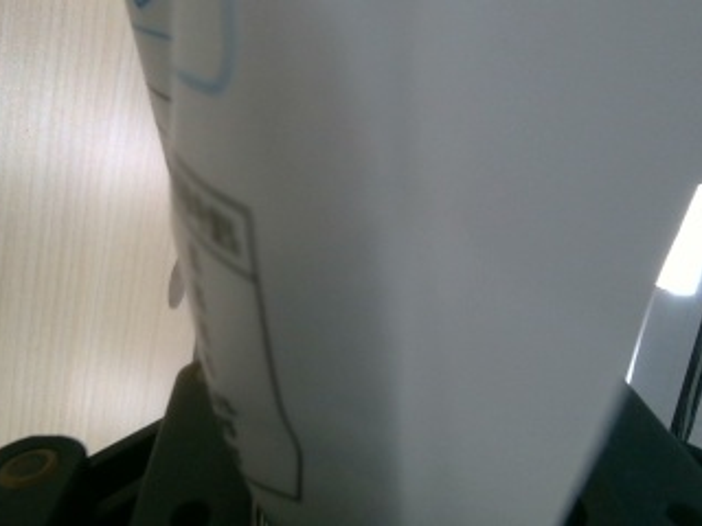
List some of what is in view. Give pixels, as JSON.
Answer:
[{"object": "bag", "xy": [433, 253]}]

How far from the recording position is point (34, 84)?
17.9 cm

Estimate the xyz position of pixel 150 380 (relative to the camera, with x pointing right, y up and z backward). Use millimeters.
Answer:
(-170, -99, -393)

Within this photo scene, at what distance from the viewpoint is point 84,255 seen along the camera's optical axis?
0.244m

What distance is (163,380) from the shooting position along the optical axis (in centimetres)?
43.0

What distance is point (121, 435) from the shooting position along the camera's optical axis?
35.3 cm

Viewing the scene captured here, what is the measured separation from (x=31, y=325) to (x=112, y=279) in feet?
0.255

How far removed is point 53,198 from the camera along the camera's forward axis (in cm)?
20.8

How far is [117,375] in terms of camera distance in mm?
321

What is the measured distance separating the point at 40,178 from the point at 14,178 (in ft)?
0.053

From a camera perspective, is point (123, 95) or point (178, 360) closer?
point (123, 95)

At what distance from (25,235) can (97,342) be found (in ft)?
0.354

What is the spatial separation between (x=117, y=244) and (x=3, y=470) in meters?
0.241

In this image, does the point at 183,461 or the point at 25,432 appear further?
the point at 25,432

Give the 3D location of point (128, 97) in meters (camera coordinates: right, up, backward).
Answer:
(-0.123, 0.092, -0.257)

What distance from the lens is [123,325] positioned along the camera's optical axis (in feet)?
1.031

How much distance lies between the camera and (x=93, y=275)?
0.849ft

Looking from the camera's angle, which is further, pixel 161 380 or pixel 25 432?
pixel 161 380
